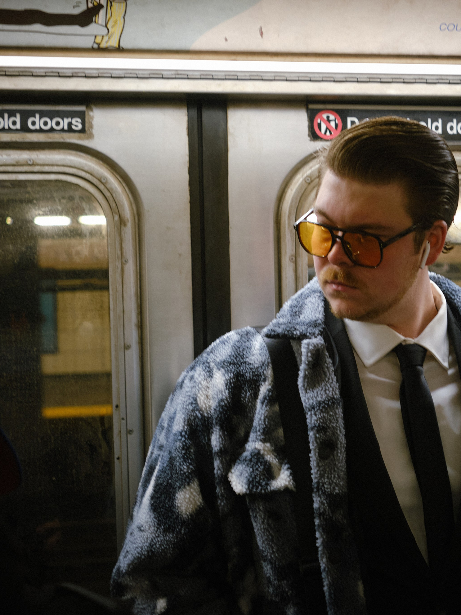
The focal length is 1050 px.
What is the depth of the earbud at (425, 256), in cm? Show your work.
Endpoints: (429, 240), (422, 269)
Actual size ~ 3.8 cm
Apparent size = sqrt((429 - 422)**2 + (269 - 240)**2) = 30 px
Distance from the camera = focal length * actual size / apparent size = 1050 * 3.8 / 30 = 133.0 cm
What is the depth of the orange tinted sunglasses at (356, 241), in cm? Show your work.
Endpoints: (294, 222), (403, 237)
Actual size ~ 14.4 cm
Apparent size = sqrt((403 - 294)**2 + (237 - 222)**2) = 110 px
Distance from the camera = focal length * actual size / apparent size = 1050 * 14.4 / 110 = 137.5 cm
